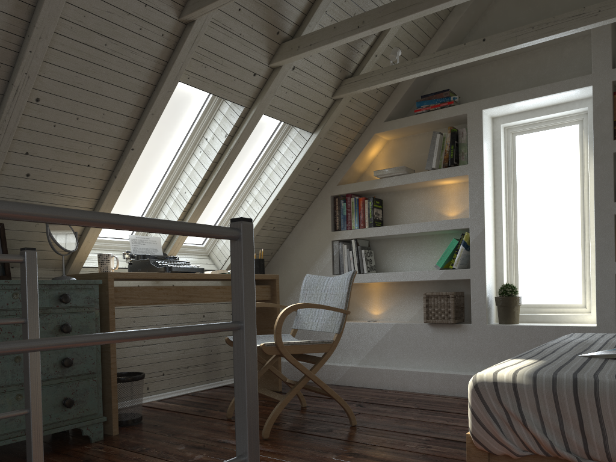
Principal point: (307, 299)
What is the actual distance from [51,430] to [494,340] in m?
2.47

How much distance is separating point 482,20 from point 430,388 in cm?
241

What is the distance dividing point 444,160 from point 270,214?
123cm

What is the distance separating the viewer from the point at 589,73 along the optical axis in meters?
3.08

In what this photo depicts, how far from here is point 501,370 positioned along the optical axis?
4.82ft

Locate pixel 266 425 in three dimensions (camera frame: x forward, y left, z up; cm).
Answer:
(246, 19, -58)

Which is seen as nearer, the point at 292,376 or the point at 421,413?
the point at 421,413

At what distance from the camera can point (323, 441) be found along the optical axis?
7.90ft

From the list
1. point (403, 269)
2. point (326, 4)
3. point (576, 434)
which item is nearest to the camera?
point (576, 434)

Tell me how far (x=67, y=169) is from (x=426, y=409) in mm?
2246

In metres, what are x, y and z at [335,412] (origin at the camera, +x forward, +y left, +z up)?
(2.95, -0.16, -0.63)

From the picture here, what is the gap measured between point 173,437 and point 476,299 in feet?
6.48

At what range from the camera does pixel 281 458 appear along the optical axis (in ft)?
7.13

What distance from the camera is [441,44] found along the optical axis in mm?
3399

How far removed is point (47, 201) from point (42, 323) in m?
0.66

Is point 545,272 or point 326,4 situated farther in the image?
point 545,272

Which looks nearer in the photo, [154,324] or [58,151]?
[58,151]

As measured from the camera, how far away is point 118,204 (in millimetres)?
3206

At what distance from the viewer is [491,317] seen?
11.0 ft

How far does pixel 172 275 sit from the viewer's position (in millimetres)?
2901

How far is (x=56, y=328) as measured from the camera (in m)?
2.34

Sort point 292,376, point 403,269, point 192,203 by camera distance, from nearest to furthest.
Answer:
1. point 192,203
2. point 403,269
3. point 292,376

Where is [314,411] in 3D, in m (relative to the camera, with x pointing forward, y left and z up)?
(3.01, -0.04, -0.63)
